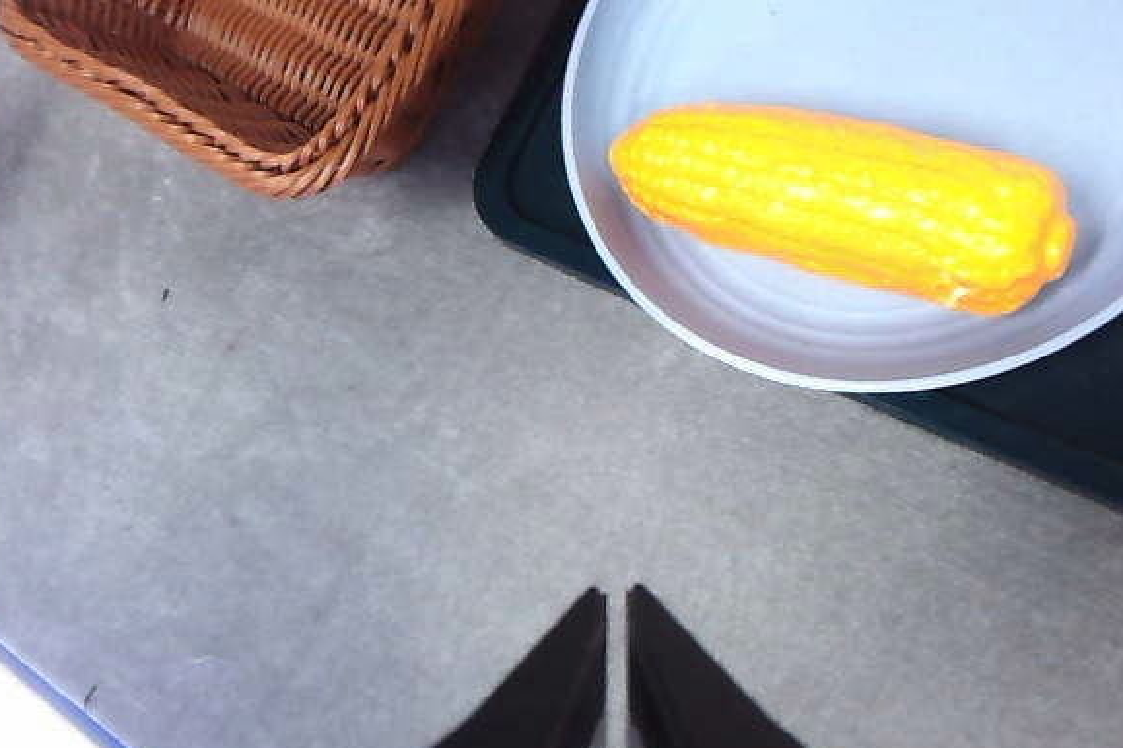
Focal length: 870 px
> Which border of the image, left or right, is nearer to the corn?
right
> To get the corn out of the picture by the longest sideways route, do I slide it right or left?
left
